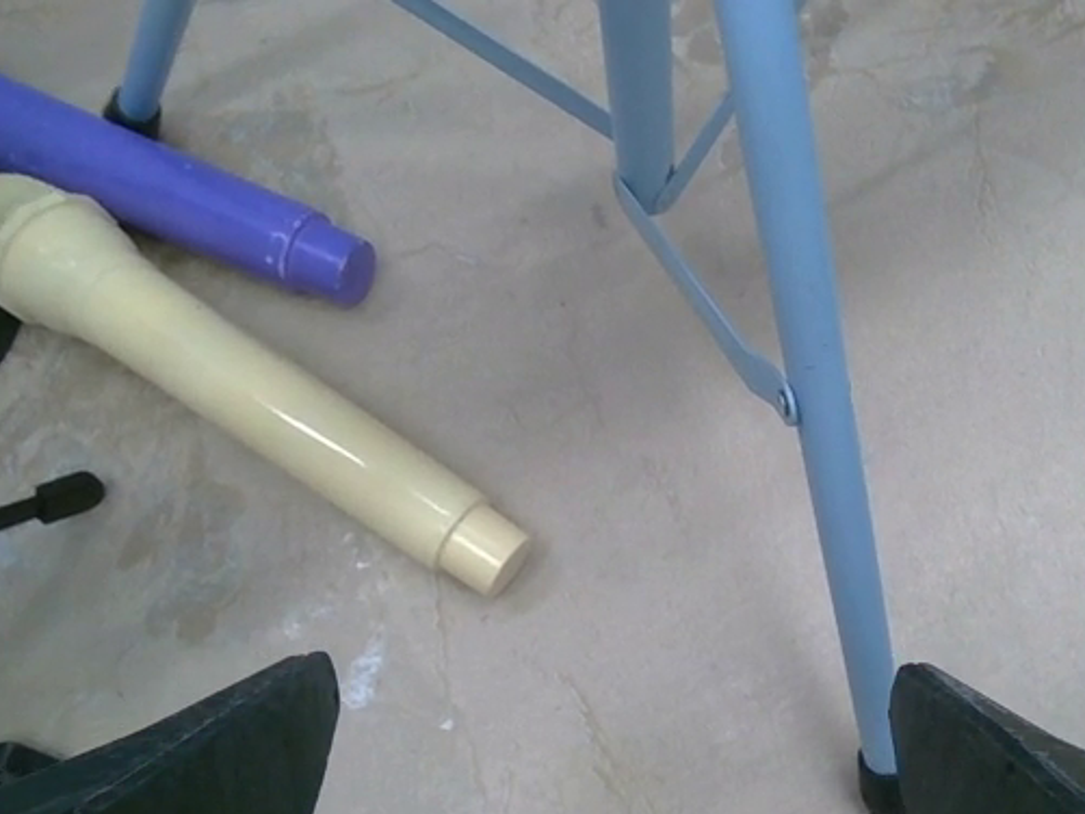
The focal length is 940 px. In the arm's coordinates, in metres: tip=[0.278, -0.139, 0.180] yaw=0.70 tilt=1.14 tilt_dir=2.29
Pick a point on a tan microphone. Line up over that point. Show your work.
Tan microphone: pixel (42, 247)
Where the gripper would land: (658, 750)
Offset right in the picture ~ -0.209 m
Offset up in the picture ~ 0.163 m
Picture right, in the arm's axes = (cos(yaw), sin(yaw)) = (cos(0.70), sin(0.70)) = (0.765, 0.644)
Picture up, in the arm's axes = (-sin(yaw), cos(yaw)) = (-0.644, 0.765)
Move = offset right * picture right + offset up * picture up = -0.209 * (0.765, 0.644) + 0.163 * (-0.644, 0.765) = (-0.265, -0.010) m
Target = tip + move = (0.278, -0.139) + (-0.265, -0.010) = (0.013, -0.149) m
Distance to move = sqrt((-0.265)**2 + (-0.010)**2) = 0.265 m
Lined up already (within 0.02 m)? 0.265 >= 0.02, so no
